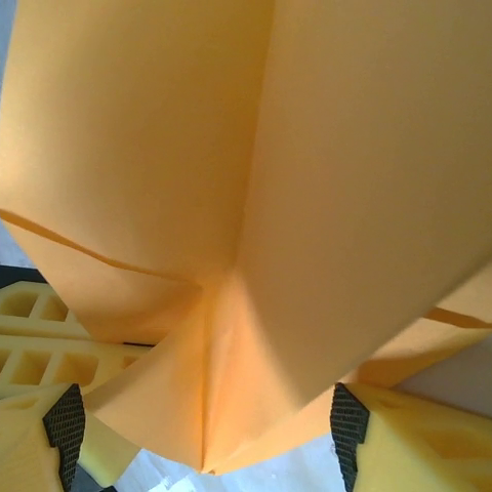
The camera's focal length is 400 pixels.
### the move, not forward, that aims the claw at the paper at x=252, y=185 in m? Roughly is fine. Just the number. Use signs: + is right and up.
[+0.01, +0.05]

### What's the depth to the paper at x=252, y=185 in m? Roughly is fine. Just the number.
0.09

